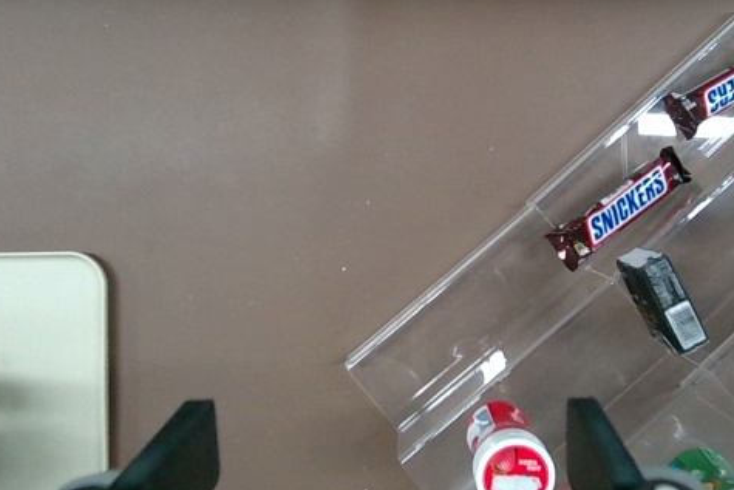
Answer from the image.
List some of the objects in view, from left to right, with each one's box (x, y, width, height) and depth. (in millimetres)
- Snickers chocolate bar: [545, 147, 147, 124]; 520 mm
- small black box: [617, 249, 91, 103]; 437 mm

